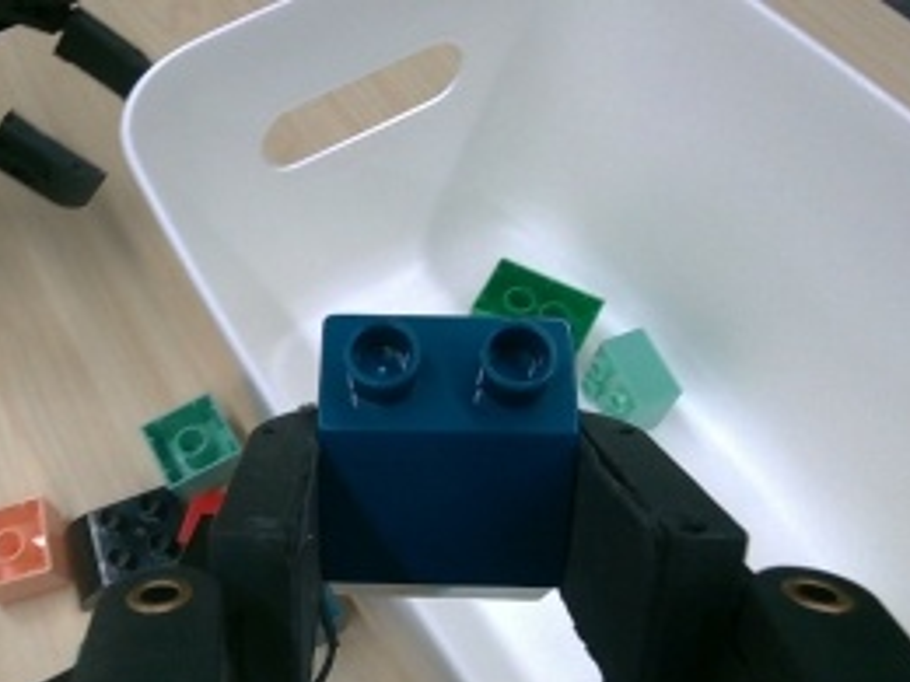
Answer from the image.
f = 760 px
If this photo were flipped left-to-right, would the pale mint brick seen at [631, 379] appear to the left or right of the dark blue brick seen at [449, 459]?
left
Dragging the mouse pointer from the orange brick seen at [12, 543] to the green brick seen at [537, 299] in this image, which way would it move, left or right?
right
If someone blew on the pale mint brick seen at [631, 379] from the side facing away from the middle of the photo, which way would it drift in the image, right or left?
left
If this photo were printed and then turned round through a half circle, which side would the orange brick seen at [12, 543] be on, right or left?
right
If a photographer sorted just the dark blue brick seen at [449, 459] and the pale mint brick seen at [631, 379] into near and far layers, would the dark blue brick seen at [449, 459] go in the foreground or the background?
the foreground
